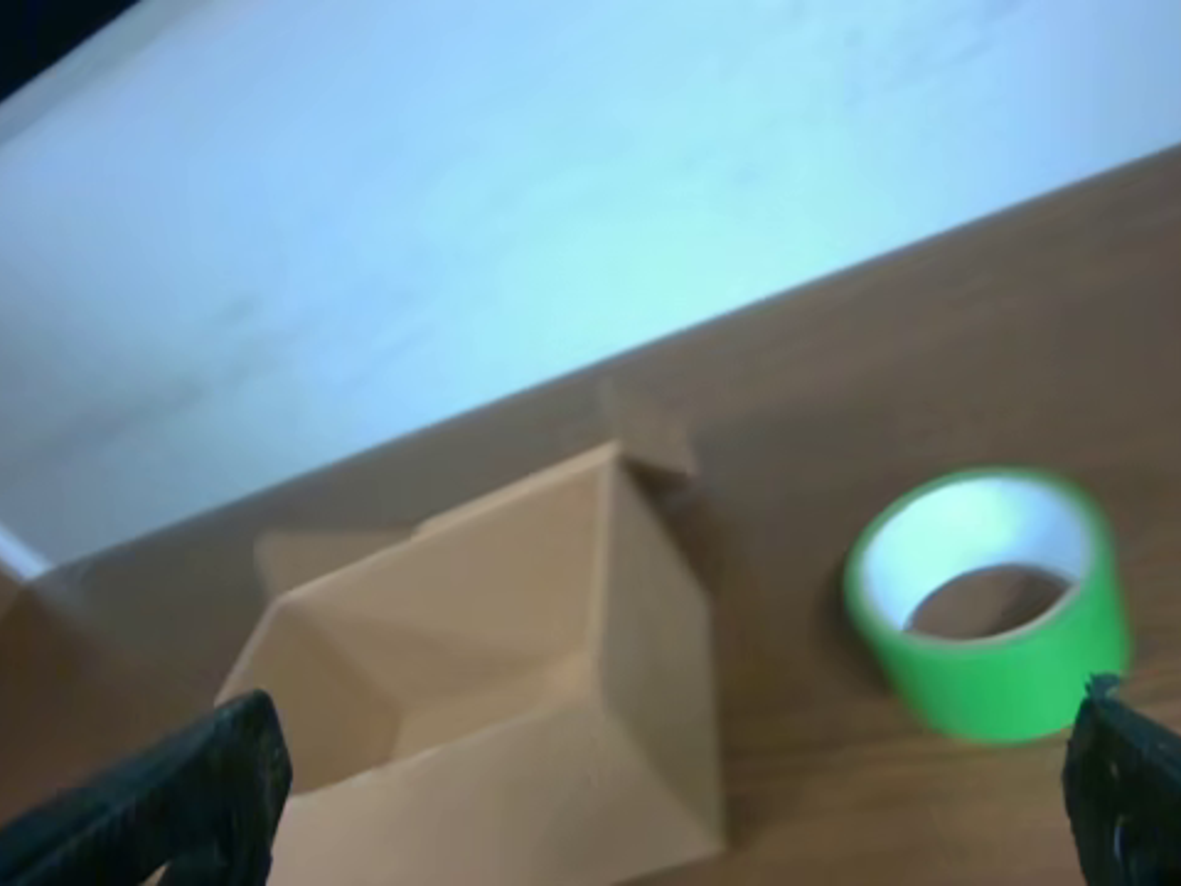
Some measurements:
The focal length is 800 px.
Move the green tape roll, not the camera: which way, horizontally, gets it centred in the image? Return JSON. Answer: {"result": "left"}
Does the green tape roll span more than 0.16m in width? Return JSON. Answer: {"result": false}
Which way, left or right, should the green tape roll be dragged across the image to reach the box at (481, 665)? Return JSON. Answer: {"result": "left"}
How does the box at (481, 665) compare with the green tape roll in distance from the camera? Answer closer or farther. Return JSON. Answer: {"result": "farther"}
